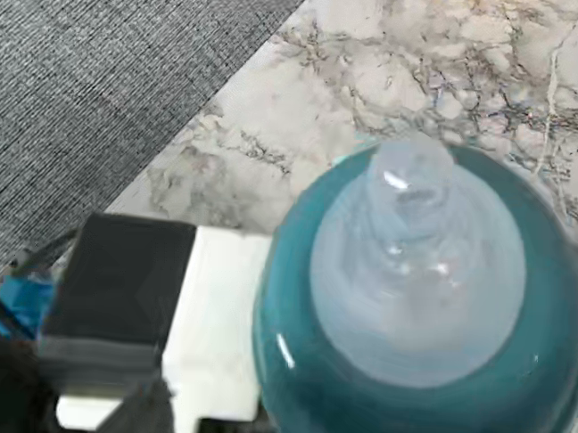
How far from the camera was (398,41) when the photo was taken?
25.14 inches

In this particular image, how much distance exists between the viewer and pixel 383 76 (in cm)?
62.4

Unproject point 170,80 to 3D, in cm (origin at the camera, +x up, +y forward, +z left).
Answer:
(16.5, 78.8, 14.4)

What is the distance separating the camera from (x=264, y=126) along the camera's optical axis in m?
0.68

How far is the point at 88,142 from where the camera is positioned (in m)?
0.77

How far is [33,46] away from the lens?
27.23 inches

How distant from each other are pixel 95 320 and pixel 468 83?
48.9cm

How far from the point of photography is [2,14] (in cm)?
66.1

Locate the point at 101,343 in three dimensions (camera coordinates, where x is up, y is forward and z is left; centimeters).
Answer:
(-2.2, 13.9, 3.6)

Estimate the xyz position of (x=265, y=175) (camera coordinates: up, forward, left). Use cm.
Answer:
(4.3, 64.4, 2.1)

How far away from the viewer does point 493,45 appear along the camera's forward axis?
0.56 meters

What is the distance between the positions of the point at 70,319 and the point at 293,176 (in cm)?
48.8

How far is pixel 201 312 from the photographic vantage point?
0.460 feet

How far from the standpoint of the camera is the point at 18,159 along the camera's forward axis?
0.74 metres
